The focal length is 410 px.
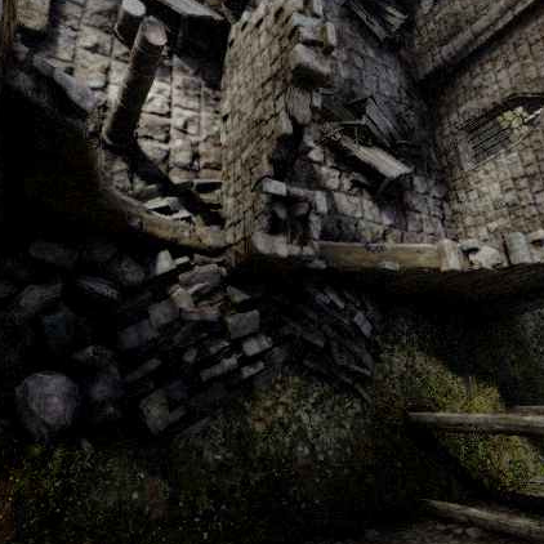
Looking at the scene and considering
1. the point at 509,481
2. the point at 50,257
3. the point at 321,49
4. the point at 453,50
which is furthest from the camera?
the point at 453,50

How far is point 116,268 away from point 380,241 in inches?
338

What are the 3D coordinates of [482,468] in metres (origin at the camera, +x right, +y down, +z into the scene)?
(5.85, 5.46, 12.17)

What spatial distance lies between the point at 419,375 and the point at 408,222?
5.20 metres

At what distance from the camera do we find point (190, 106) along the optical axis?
11.2 metres

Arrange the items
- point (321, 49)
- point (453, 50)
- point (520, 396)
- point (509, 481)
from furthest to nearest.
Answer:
point (453, 50) → point (520, 396) → point (509, 481) → point (321, 49)

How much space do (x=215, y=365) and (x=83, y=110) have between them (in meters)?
5.36

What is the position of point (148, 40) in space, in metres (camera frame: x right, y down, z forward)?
(-2.19, -4.10, 6.98)

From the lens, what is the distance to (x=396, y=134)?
15.4 metres

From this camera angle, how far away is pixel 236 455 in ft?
28.0

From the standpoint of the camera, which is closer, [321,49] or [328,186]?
[321,49]

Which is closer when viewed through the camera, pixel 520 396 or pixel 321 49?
pixel 321 49

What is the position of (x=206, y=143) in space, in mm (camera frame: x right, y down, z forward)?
(-1806, -3526, 11016)

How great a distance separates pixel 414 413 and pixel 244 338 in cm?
544

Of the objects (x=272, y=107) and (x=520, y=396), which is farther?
(x=520, y=396)

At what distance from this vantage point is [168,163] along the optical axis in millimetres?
10224

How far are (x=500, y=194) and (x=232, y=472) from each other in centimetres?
1242

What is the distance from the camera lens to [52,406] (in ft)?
21.9

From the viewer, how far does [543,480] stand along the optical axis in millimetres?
12831

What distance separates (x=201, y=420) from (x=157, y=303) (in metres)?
2.48

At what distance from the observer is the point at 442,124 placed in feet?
55.3

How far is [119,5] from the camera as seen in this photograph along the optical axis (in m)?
11.0

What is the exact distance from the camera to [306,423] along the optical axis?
973 cm
